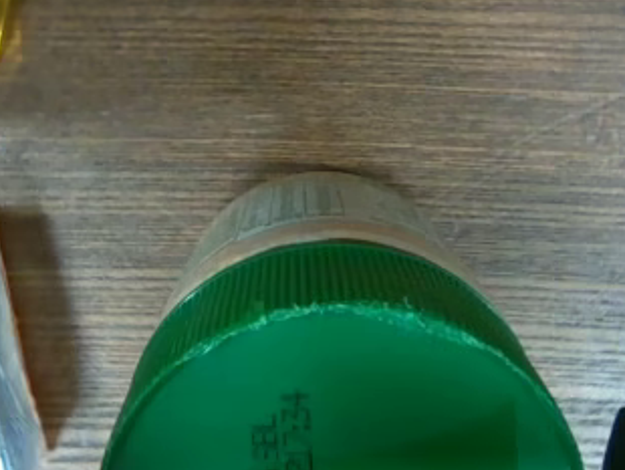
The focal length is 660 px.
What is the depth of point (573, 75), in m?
0.15
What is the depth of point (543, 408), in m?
0.08
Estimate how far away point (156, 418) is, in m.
0.08
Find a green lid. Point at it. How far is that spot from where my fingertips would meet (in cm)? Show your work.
Where the fingertips would meet: at (288, 438), depth ~ 9.5 cm
Green lid: at (343, 432), depth ~ 8.4 cm
Ahead = object depth - fingertip depth = 8.4 - 9.5 = -1.1 cm
Right of the fingertips ~ 0.7 cm
Down from the fingertips ~ -0.5 cm
Total distance = sqrt(ahead**2 + right**2 + down**2) = sqrt((-1.1)**2 + 0.7**2 + (-0.5)**2) = 1.4 cm
